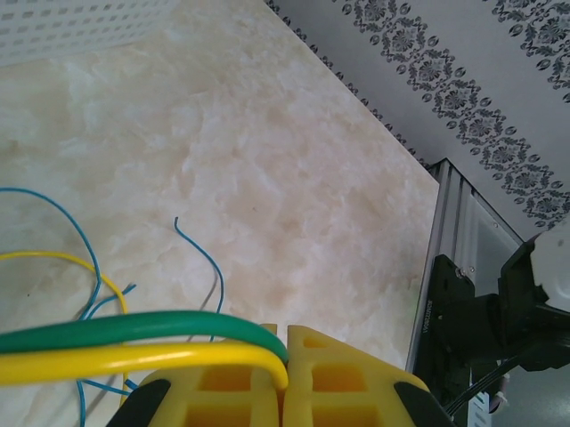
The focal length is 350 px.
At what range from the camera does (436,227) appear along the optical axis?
475 millimetres

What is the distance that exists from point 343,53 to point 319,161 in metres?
0.255

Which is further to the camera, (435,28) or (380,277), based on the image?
(435,28)

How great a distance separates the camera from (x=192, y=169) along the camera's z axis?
29.2 centimetres

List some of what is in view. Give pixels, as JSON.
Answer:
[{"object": "green wire", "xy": [134, 328]}, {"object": "yellow wire", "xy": [116, 360]}]

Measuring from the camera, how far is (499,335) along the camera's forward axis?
12.40 inches

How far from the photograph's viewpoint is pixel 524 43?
444 mm

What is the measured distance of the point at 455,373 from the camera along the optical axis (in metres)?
0.352

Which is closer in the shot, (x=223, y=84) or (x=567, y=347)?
(x=567, y=347)

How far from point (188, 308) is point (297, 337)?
17.6 cm

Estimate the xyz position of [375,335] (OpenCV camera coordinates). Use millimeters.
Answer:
(91, 113, 329)

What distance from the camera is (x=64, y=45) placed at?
0.251 m

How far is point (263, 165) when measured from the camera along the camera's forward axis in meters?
0.339

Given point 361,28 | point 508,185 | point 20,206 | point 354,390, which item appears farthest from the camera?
point 508,185

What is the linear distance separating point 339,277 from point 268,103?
20.1cm

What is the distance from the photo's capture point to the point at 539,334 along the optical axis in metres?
0.280

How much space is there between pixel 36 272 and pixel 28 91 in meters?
0.131

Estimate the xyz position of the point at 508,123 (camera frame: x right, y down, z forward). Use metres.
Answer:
(0.338, -0.138, 0.511)
